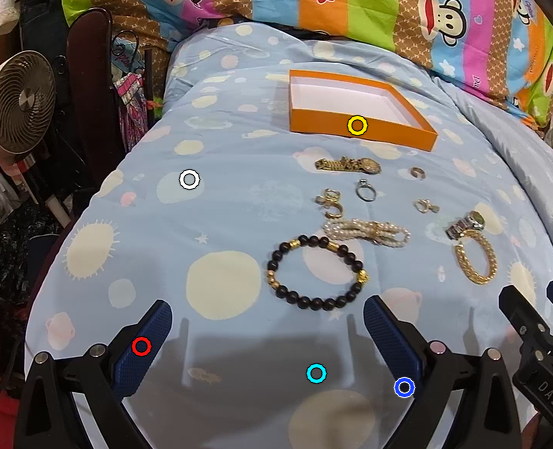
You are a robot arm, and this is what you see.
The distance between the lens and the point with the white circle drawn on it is 22 cm.
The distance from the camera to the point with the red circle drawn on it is 7 cm.
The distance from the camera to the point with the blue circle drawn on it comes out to 6 cm.
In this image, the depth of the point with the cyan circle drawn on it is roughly 12 cm.
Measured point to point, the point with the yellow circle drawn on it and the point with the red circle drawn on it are 29 cm apart.
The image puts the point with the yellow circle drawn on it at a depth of 26 cm.
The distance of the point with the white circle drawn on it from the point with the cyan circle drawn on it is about 20 cm.
